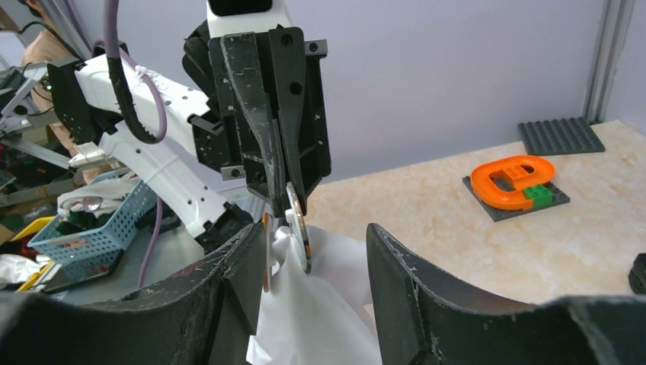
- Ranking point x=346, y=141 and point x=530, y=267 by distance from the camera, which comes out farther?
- Point x=346, y=141
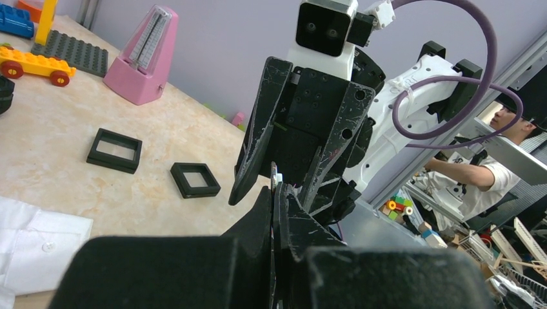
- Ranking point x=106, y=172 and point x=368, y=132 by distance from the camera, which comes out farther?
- Point x=106, y=172
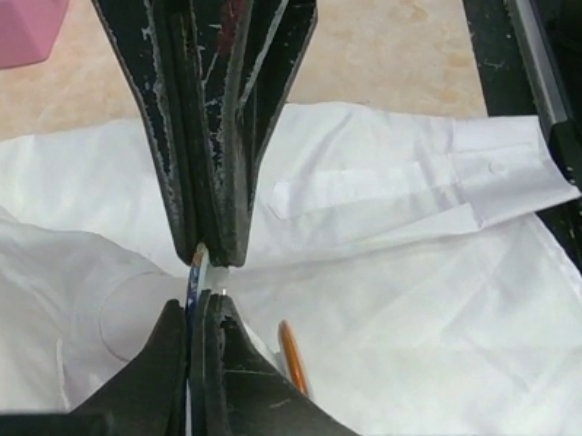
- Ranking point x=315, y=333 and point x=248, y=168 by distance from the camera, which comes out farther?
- Point x=315, y=333
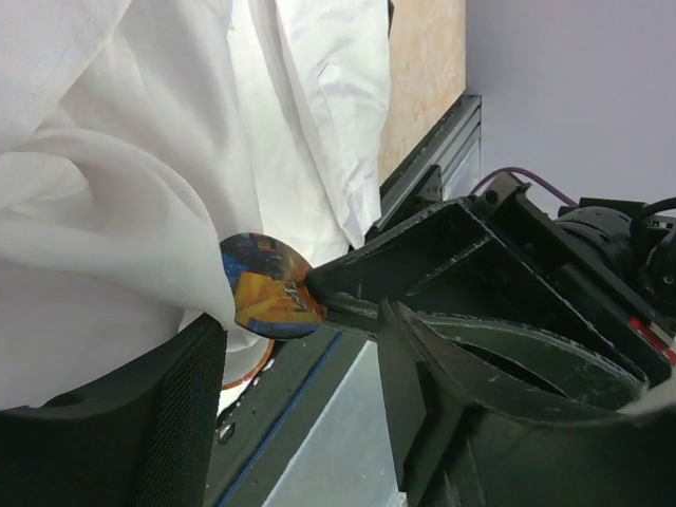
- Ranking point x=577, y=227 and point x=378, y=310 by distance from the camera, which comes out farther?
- Point x=577, y=227
